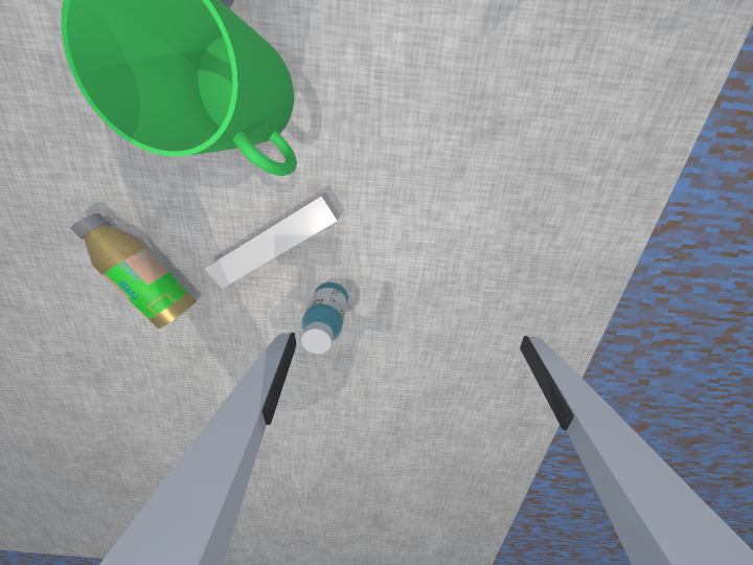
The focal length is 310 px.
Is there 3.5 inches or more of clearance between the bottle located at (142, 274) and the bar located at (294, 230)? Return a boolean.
False
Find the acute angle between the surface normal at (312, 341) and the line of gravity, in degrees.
0 deg.
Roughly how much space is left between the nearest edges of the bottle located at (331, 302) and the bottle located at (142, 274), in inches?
5.6 inches.
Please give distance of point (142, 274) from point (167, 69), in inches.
8.1 inches.
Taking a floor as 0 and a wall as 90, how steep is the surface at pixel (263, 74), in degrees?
89 deg.
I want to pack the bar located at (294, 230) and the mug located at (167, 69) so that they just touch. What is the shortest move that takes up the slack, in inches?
1.6 inches.
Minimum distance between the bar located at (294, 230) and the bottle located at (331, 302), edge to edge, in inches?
2.4 inches.
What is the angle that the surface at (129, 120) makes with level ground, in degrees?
90 deg.
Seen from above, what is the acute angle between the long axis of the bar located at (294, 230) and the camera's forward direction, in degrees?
56 deg.
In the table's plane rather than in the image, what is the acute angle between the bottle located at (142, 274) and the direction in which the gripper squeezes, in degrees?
59 deg.
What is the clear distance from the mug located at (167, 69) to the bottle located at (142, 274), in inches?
6.1 inches.
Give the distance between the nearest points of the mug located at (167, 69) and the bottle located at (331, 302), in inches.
5.3 inches.
